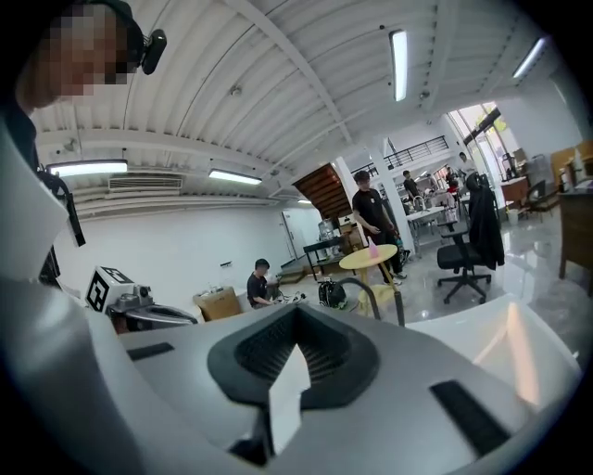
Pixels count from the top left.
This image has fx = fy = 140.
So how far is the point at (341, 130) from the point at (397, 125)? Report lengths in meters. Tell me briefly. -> Best guess: 1.25 metres.
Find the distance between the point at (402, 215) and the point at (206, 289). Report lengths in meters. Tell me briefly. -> Just about 3.93 metres.
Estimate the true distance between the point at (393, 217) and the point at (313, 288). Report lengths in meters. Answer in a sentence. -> My estimate is 2.20 metres.
